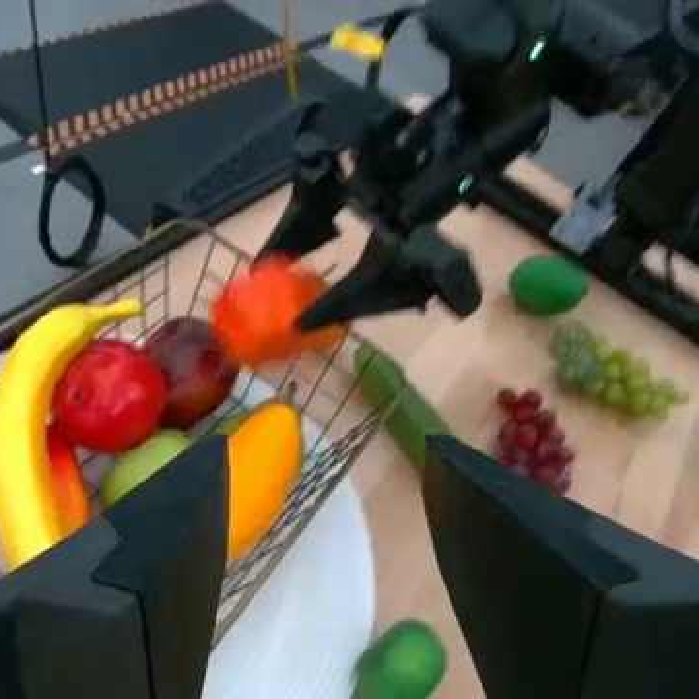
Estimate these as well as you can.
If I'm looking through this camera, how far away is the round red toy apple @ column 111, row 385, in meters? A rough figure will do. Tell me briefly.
0.41 meters, roughly.
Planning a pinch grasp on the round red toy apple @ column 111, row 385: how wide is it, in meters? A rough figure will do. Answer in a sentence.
My estimate is 0.07 meters.
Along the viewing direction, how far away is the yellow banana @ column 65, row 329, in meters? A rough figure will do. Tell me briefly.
Looks like 0.39 meters.
